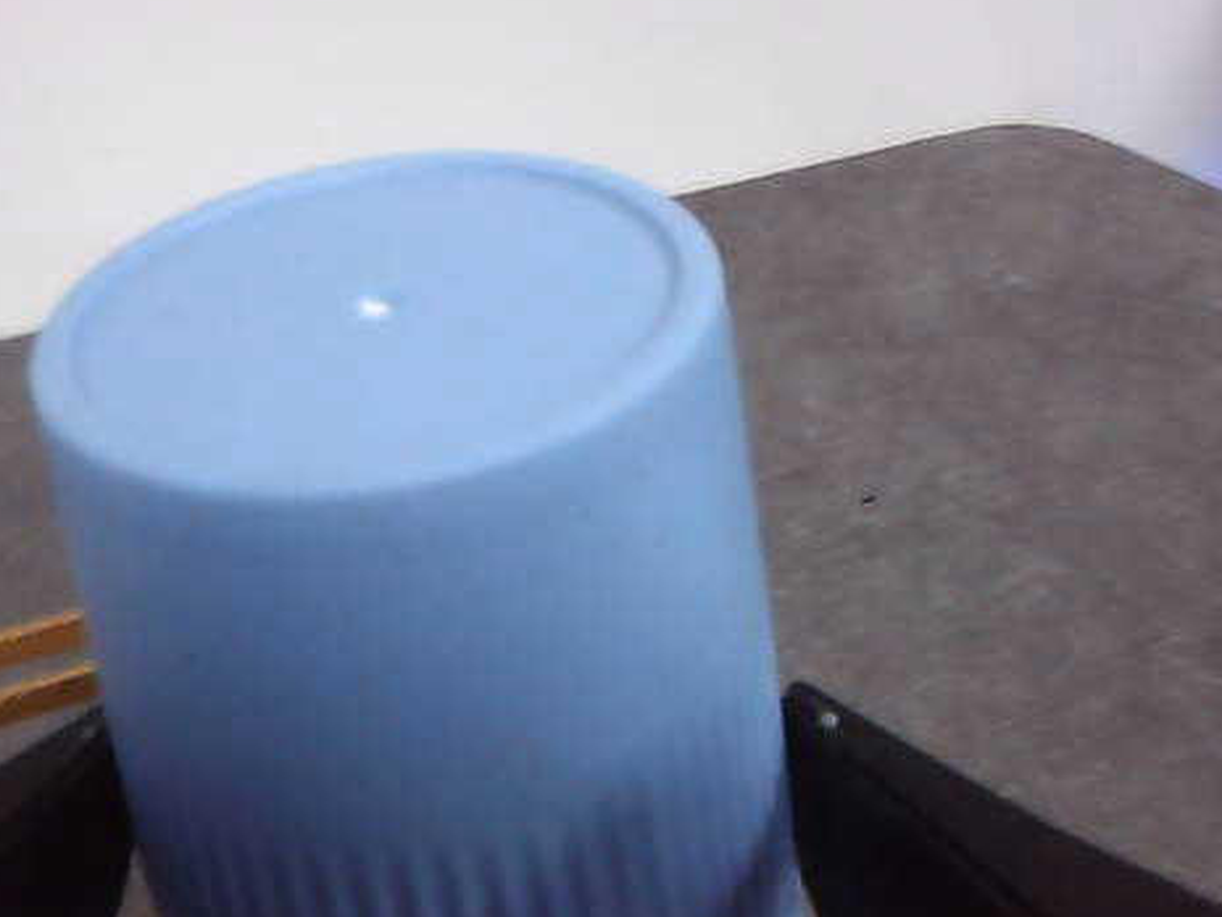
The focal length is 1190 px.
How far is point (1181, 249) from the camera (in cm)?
68.7
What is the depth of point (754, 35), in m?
0.677
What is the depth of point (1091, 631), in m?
0.444
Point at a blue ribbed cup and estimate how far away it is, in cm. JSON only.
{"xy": [393, 420], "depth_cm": 8.5}
